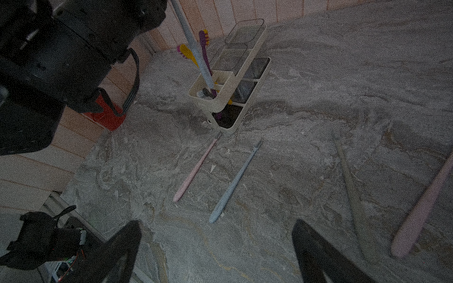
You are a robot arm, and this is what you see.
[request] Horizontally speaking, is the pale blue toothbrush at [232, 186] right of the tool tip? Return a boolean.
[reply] True
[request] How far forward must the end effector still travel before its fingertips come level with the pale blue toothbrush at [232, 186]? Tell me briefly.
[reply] That'd be 0.182 meters.
